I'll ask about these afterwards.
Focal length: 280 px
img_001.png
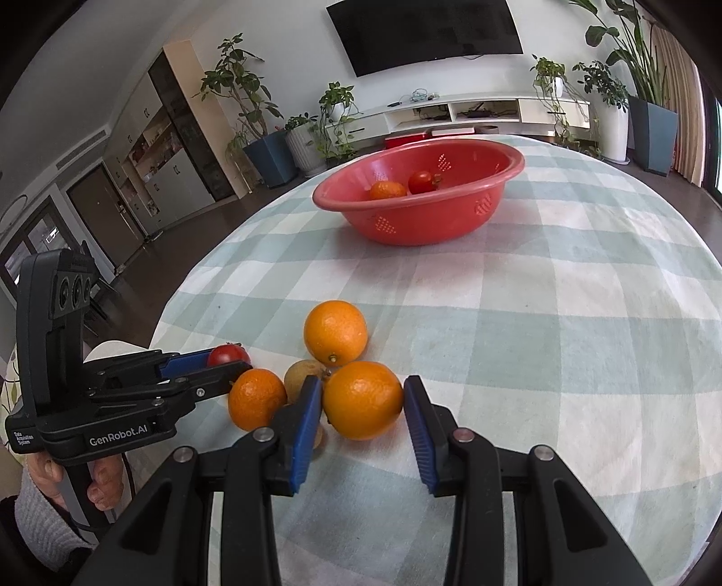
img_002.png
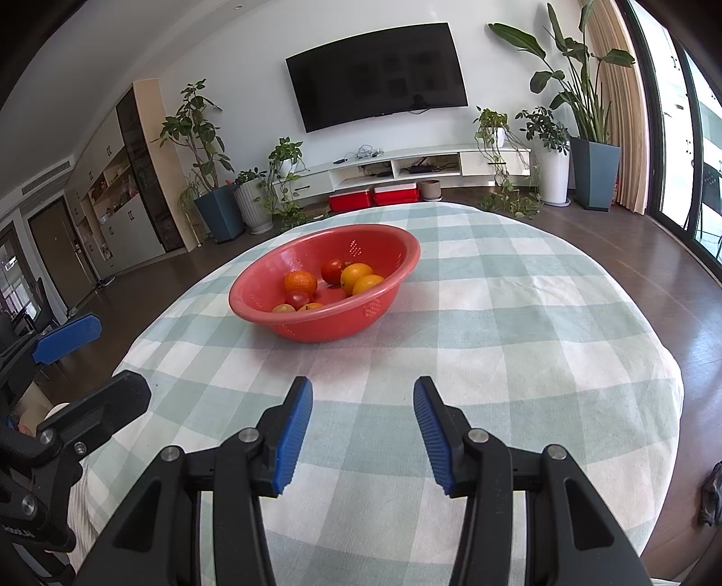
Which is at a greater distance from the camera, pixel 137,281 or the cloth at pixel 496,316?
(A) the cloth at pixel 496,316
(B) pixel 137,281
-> (B)
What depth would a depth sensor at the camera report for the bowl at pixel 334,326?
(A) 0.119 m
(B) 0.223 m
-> (B)
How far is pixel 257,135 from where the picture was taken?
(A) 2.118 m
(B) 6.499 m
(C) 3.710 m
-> (A)
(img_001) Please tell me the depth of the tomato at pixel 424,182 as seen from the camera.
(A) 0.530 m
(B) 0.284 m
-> (B)
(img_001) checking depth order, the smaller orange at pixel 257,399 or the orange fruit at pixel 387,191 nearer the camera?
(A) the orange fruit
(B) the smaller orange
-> (B)
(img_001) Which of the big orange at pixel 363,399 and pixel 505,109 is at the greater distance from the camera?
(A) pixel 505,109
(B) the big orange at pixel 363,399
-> (A)
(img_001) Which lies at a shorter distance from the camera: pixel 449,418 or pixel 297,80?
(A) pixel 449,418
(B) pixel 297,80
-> (A)
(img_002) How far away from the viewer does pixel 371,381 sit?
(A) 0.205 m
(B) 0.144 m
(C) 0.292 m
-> (A)
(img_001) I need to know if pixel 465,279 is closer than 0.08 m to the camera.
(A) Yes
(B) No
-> (B)
